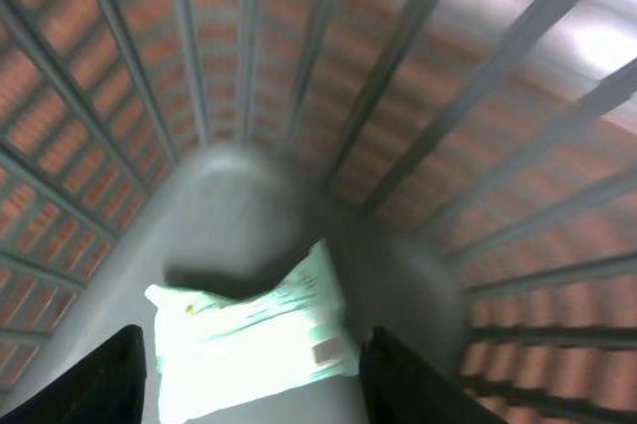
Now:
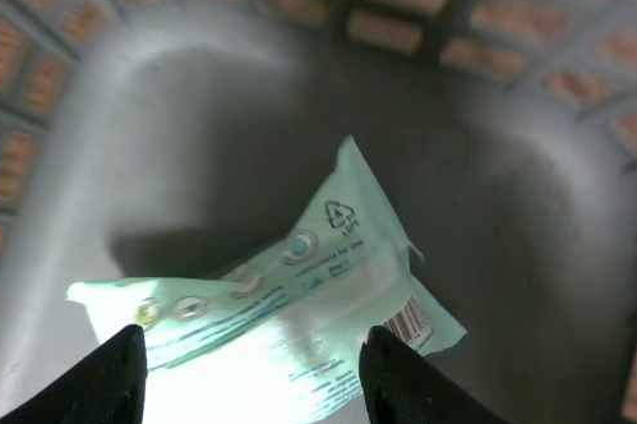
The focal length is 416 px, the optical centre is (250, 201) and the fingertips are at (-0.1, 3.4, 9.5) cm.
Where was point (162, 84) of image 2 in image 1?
[221, 188]
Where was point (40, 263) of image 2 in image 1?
[120, 276]
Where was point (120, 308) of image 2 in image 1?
[177, 304]
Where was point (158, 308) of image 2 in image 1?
[199, 307]
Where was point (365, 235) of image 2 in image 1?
[318, 292]
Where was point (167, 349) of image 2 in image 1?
[200, 330]
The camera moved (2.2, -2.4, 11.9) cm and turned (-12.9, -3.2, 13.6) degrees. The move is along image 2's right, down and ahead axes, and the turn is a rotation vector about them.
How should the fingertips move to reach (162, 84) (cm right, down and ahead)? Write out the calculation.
Same point in image 1: (221, 188)
Lens distortion: small
Without the rotation = (221, 188) rotated by (12.9, 3.2, -13.6) degrees = (230, 98)
Disparity in x = 230 - 162 = 68 px
Pixels from centre = 230 - 250 = -20 px
Depth = (focal length * move right - pixels from centre * move ahead) / disparity = (416 * 2.2 - (-20) * 11.9) / 68 = (915.2 - (-238)) / 68 = 1153.2 / 68 = 17.0 cm
Right of the camera = (x - centre x) * depth / focal length = (162 - 250) * 17.0 / 416 = -3.6 cm
Down from the camera = (y - centre y) * depth / focal length = (84 - 201) * 17.0 / 416 = -4.8 cm
From the fingertips = (right, down, depth) - fingertips = (-3.6, -4.8, 17.0) - (-0.1, 3.4, 9.5) = (-3.5, -8.2, 7.5) cm
Would closing now pinch that exact spot? no
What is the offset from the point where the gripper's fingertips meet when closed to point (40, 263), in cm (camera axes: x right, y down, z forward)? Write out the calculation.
Same point in image 1: (120, 276)
Lens distortion: small
Without the rotation = (120, 276) rotated by (12.9, 3.2, -13.6) degrees = (157, 207)
Disparity in x = 157 - 40 = 117 px
Pixels from centre = 157 - 250 = -93 px
Depth = (focal length * move right - pixels from centre * move ahead) / disparity = (416 * 2.2 - (-93) * 11.9) / 117 = (915.2 - (-1106.7)) / 117 = 2021.9 / 117 = 17.3 cm
Right of the camera = (x - centre x) * depth / focal length = (40 - 250) * 17.3 / 416 = -8.7 cm
Down from the camera = (y - centre y) * depth / focal length = (263 - 201) * 17.3 / 416 = 2.6 cm
From the fingertips = (right, down, depth) - fingertips = (-8.7, 2.6, 17.3) - (-0.1, 3.4, 9.5) = (-8.6, -0.8, 7.8) cm
Would closing now pinch that exact spot? no
